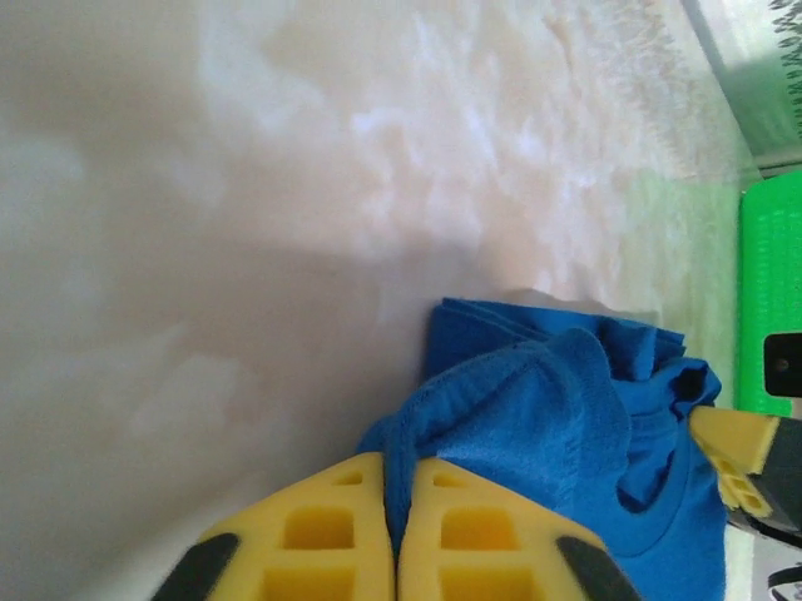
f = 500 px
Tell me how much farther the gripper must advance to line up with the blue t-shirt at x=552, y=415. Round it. 2cm.
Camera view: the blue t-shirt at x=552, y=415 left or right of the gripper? Right.
